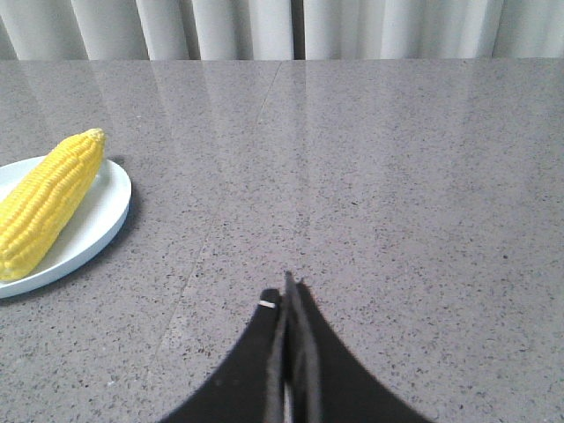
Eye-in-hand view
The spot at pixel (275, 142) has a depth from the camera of 486 millimeters.
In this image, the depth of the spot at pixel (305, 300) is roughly 104 millimeters.
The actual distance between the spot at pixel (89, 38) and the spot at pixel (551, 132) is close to 679 millimeters.
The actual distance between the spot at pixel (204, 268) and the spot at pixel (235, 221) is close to 58 millimeters.
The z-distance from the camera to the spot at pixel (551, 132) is 464 millimeters.
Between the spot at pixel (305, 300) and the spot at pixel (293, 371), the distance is 18 millimeters.
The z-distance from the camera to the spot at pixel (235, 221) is 381 millimeters.
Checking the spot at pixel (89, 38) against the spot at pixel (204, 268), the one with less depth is the spot at pixel (204, 268).
